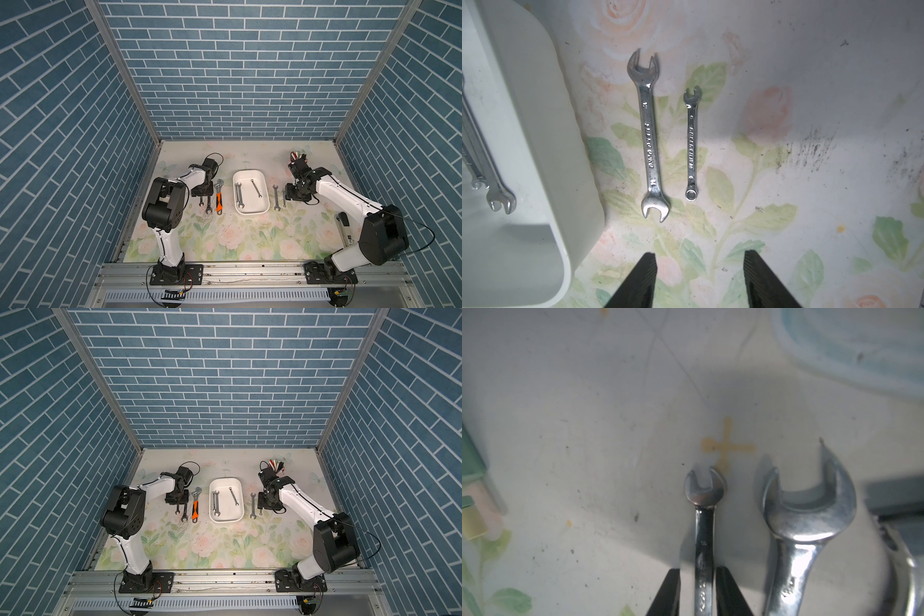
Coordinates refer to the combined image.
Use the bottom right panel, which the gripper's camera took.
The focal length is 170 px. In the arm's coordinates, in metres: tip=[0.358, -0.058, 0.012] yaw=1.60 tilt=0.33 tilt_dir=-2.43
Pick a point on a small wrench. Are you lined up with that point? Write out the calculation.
Small wrench: at (705, 520)
Spot straight below the gripper: (698, 569)
Gap right in the image ≈ 0.004 m
Gap up in the image ≈ 0.027 m
Image right, in the arm's axes = (cos(yaw), sin(yaw)) = (cos(1.60), sin(1.60)) = (-0.029, 1.000)
Image up, in the arm's axes = (-sin(yaw), cos(yaw)) = (-1.000, -0.029)
Move = gap right × image right + gap up × image up = 0.004 × (-0.029, 1.000) + 0.027 × (-1.000, -0.029) = (-0.027, 0.003) m
Target = tip + move = (0.358, -0.058) + (-0.027, 0.003) = (0.331, -0.055) m
Distance to move = √((-0.027)² + 0.003²) = 0.027 m
Lined up (within 0.02 m)? 0.027 ≥ 0.02, so no
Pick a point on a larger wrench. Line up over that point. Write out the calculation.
Larger wrench: at (801, 520)
Spot straight below the gripper: (698, 569)
Gap right in the image ≈ 0.048 m
Gap up in the image ≈ 0.032 m
Image right, in the arm's axes = (cos(yaw), sin(yaw)) = (cos(1.60), sin(1.60)) = (-0.029, 1.000)
Image up, in the arm's axes = (-sin(yaw), cos(yaw)) = (-1.000, -0.029)
Move = gap right × image right + gap up × image up = 0.048 × (-0.029, 1.000) + 0.032 × (-1.000, -0.029) = (-0.033, 0.047) m
Target = tip + move = (0.358, -0.058) + (-0.033, 0.047) = (0.325, -0.011) m
Distance to move = √((-0.033)² + 0.047²) = 0.057 m
Lined up before moving (within 0.02 m)? 0.057 ≥ 0.02, so no
